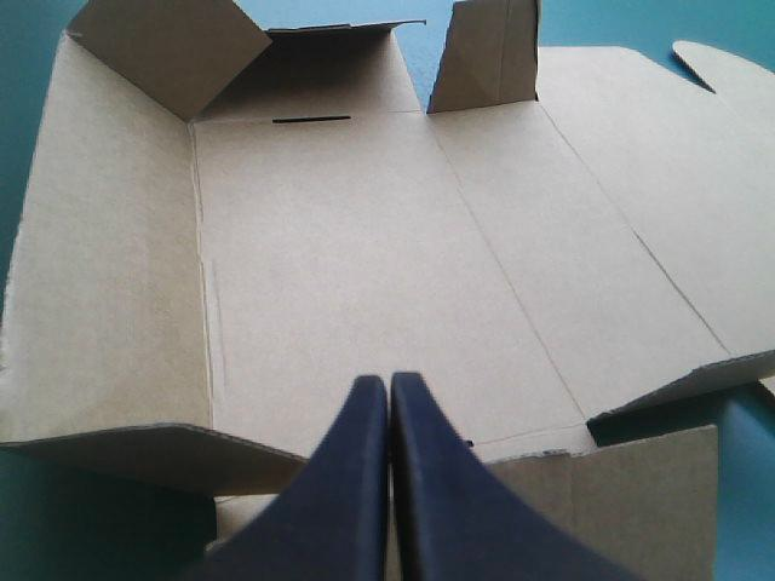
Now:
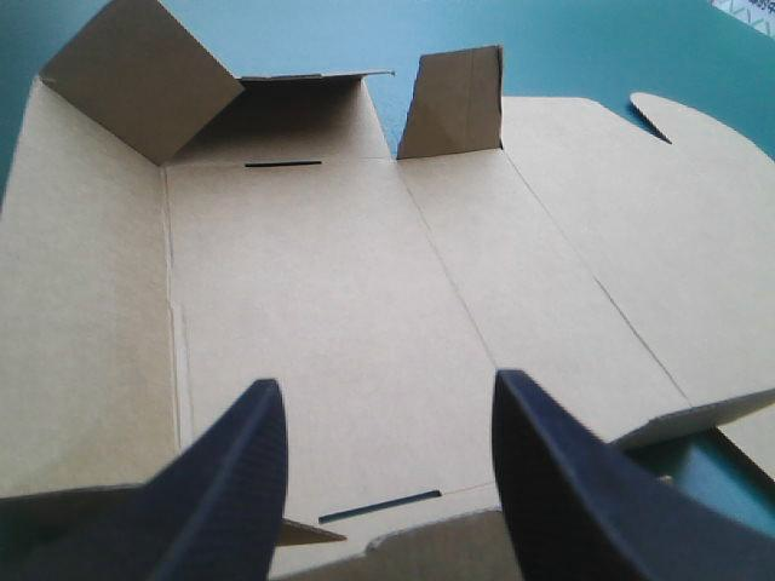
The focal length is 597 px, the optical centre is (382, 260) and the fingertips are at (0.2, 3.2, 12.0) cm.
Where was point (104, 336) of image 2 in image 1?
[136, 288]
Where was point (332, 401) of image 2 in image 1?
[363, 353]
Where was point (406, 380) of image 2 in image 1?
[437, 334]
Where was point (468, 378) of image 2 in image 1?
[500, 331]
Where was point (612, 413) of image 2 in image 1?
[649, 365]
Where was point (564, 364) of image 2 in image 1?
[601, 317]
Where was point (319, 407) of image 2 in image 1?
[350, 359]
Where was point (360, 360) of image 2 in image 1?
[391, 313]
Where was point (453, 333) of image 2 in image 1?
[485, 287]
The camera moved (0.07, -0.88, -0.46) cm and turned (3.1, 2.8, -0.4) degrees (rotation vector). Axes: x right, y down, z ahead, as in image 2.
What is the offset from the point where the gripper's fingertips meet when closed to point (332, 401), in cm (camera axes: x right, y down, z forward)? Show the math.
In image 1: (363, 353)
Lens distortion: small
Without the rotation = (363, 353) rotated by (-3.1, -2.8, 0.4) degrees = (333, 386)
Shift in y = 386 - 401 = -15 px
Pixels from centre = 386 - 260 = 126 px
Depth = (focal length · move down - pixels from centre · move ahead) / shift = (597 · (-0.88) - 126 · (-0.46)) / (-15) = (-525.36 - (-57.96)) / (-15) = -467.4 / (-15) = 31.2 cm
Right of the camera = (x - centre x) · depth / focal length = (332 - 382) · 31.2 / 597 = -2.6 cm
Down from the camera = (y - centre y) · depth / focal length = (401 - 260) · 31.2 / 597 = 7.4 cm
Offset = (right, down, depth) - fingertips = (-2.6, 7.4, 31.2) - (0.2, 3.2, 12.0) = (-2.8, 4.2, 19.2) cm
Would closing now pinch that exact spot? no
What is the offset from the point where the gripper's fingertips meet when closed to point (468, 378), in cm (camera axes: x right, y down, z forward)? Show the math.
In image 1: (500, 331)
Lens distortion: small
Without the rotation = (500, 331) rotated by (-3.1, -2.8, 0.4) degrees = (470, 364)
Shift in y = 364 - 378 = -14 px
Pixels from centre = 364 - 260 = 104 px
Depth = (focal length · move down - pixels from centre · move ahead) / shift = (597 · (-0.88) - 104 · (-0.46)) / (-14) = (-525.36 - (-47.84)) / (-14) = -477.52 / (-14) = 34.1 cm
Right of the camera = (x - centre x) · depth / focal length = (468 - 382) · 34.1 / 597 = 4.9 cm
Down from the camera = (y - centre y) · depth / focal length = (378 - 260) · 34.1 / 597 = 6.7 cm
Offset = (right, down, depth) - fingertips = (4.9, 6.7, 34.1) - (0.2, 3.2, 12.0) = (4.7, 3.5, 22.1) cm
Would closing now pinch that exact spot? no
